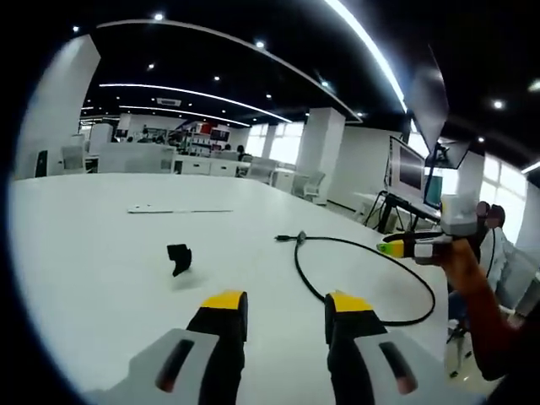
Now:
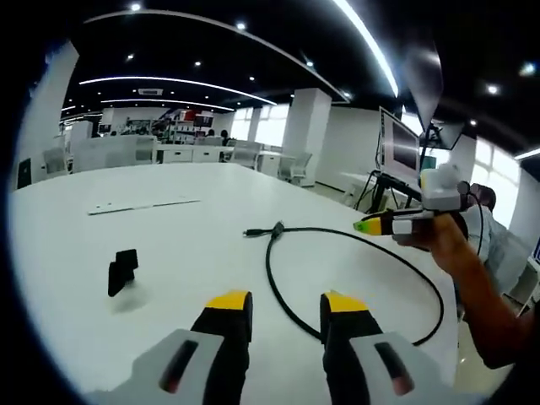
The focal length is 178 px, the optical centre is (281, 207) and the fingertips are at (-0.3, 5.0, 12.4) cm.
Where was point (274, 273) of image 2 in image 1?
[306, 273]
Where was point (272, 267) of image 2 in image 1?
[302, 268]
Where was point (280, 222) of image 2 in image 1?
[303, 231]
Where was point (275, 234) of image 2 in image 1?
[299, 241]
